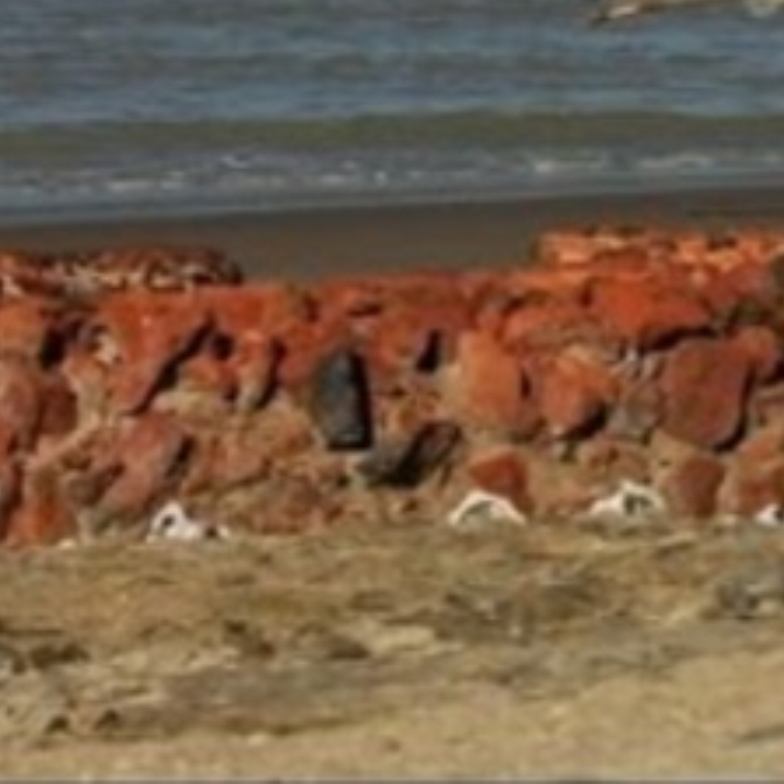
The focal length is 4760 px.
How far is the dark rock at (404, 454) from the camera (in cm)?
1292.2
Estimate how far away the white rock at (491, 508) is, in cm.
1289.8
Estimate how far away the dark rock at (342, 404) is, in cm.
1285.9
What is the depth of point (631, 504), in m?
12.992
